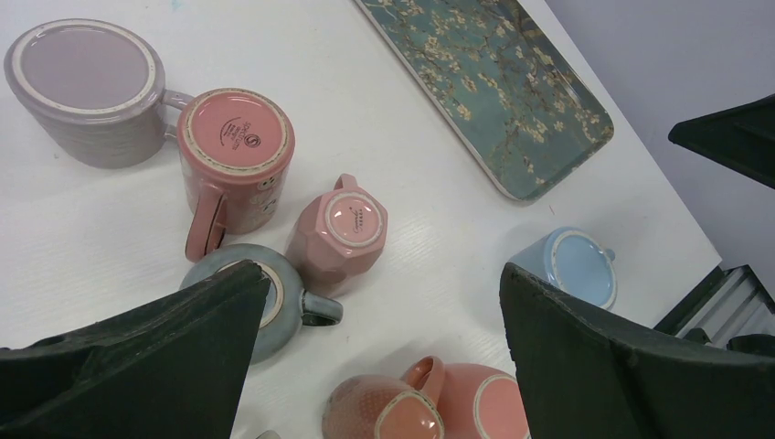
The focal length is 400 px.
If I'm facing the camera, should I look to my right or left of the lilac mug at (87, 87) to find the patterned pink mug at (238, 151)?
Left

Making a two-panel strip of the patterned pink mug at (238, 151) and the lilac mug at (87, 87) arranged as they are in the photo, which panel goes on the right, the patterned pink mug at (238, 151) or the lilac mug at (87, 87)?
The patterned pink mug

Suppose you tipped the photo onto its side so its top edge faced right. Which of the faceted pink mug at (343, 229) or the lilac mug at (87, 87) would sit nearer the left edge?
The faceted pink mug

